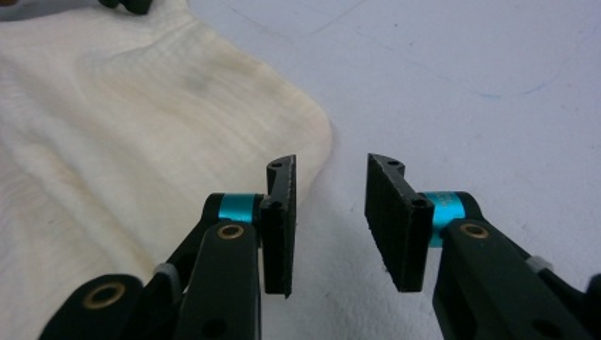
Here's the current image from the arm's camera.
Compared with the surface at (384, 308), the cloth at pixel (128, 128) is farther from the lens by 66 mm.
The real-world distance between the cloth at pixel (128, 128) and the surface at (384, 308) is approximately 175 mm.
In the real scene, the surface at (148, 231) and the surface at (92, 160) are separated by 65 mm, point to point.
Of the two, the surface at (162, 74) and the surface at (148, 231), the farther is the surface at (162, 74).
